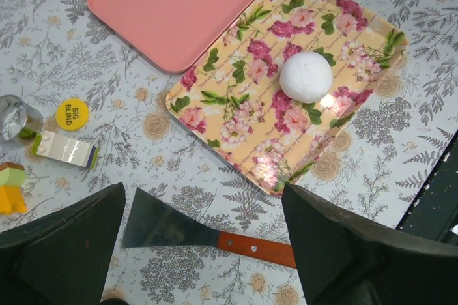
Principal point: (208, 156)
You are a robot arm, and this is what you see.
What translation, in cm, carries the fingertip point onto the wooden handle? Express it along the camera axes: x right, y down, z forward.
(7.8, 9.7, 19.0)

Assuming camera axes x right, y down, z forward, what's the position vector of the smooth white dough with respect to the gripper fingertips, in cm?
(12.8, -12.2, 20.6)

